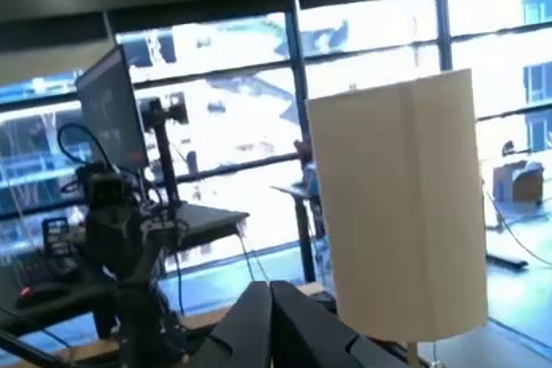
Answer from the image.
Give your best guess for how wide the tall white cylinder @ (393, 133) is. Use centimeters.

About 14 centimeters, judging by the image.

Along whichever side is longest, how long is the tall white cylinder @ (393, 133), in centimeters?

I make the tall white cylinder @ (393, 133) about 24 centimeters.

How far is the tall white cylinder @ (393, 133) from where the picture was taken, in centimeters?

It's roughly 37 centimeters from the lens.

